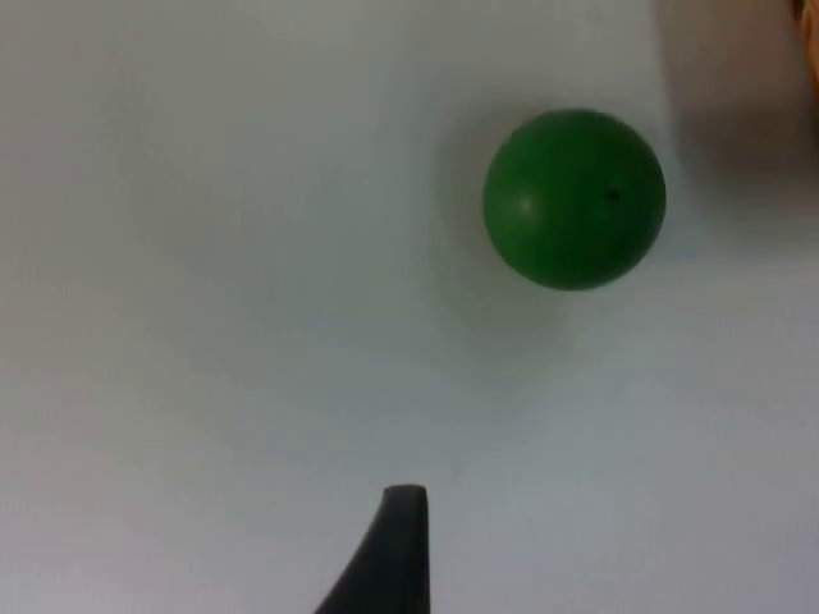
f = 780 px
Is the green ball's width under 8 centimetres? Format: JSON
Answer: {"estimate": true}
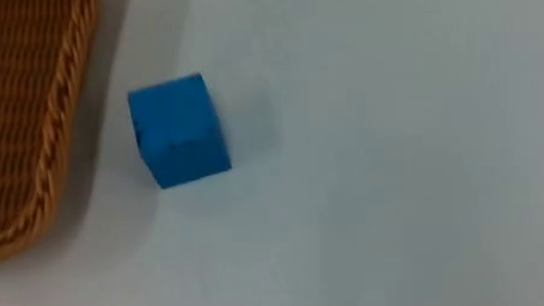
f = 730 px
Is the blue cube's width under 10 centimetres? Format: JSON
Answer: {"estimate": true}
